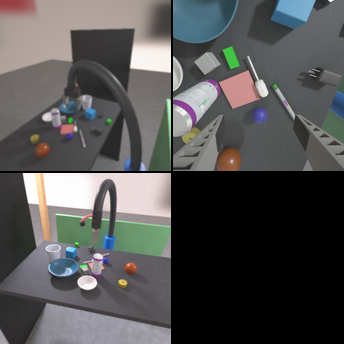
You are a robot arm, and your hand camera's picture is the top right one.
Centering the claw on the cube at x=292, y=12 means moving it fifty-eight millimetres right and one hundred twenty-six millimetres up.
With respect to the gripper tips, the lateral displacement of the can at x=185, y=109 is ninety-six millimetres left.
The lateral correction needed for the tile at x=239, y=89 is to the left.
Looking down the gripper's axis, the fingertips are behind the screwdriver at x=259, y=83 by one hundred thirty-seven millimetres.
